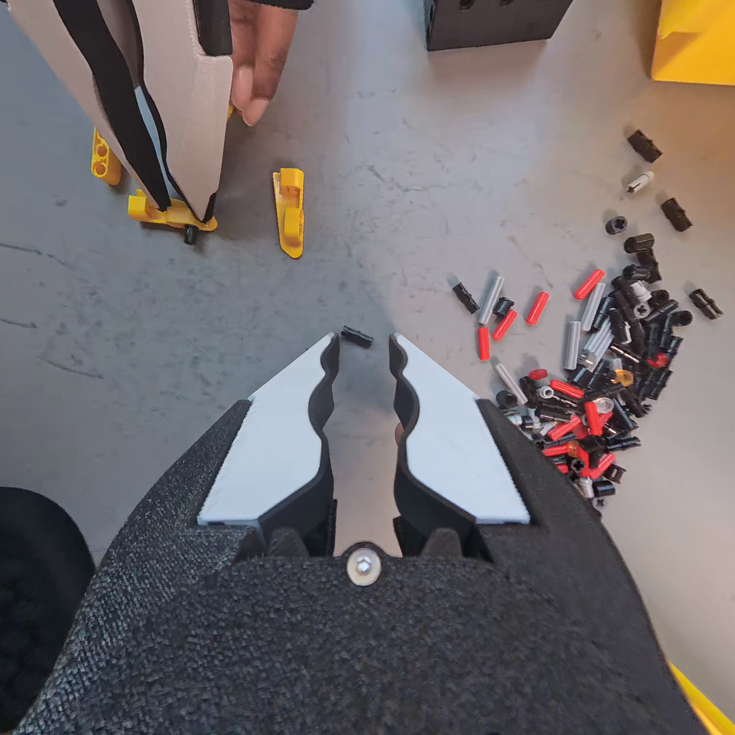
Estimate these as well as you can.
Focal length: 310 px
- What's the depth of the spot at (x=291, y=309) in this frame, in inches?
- ~6.1 in
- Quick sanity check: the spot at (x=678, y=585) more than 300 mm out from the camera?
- No
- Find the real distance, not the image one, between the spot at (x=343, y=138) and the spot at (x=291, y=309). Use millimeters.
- ~85 mm
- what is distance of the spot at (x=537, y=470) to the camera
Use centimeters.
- ~7.3 cm
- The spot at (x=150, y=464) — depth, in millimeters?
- ~164 mm
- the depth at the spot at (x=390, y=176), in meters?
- ~0.149 m
